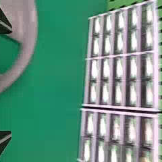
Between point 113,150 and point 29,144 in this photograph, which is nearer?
point 29,144

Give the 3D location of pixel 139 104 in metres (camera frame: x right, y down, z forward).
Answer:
(0.160, 0.064, 0.400)

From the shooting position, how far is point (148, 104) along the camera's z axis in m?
0.388

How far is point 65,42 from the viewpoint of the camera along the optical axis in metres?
0.431

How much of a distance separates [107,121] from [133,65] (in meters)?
0.180

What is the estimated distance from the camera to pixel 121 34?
460 mm

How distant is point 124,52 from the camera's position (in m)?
0.449

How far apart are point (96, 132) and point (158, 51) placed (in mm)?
368

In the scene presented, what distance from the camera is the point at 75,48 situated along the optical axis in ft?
1.535

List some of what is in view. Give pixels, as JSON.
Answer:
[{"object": "gray wheel", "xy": [29, 37]}]

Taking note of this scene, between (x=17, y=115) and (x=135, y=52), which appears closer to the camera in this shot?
(x=17, y=115)

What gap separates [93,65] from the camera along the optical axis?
497 mm

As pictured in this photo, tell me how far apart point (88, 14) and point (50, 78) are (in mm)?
312

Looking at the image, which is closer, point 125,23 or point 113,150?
point 113,150

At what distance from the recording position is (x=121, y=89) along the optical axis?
0.430m

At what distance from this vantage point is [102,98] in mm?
459

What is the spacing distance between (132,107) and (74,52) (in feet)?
0.778

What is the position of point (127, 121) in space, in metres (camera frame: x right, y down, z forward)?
(0.128, 0.113, 0.403)
